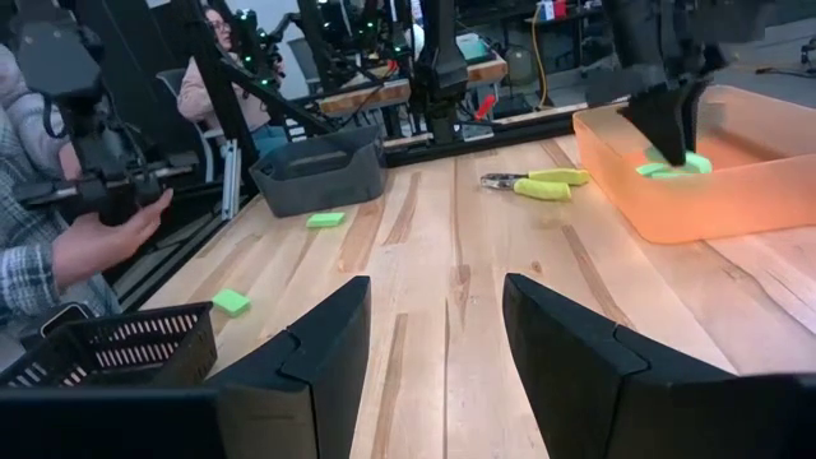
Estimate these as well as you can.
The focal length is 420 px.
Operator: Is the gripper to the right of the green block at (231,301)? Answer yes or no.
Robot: Yes
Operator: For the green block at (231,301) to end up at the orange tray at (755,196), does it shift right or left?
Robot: Right
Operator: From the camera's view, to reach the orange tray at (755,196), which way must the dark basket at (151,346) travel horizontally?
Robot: Right
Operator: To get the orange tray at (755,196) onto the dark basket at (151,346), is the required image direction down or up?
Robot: Down
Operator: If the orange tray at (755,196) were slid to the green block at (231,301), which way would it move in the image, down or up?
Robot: Down
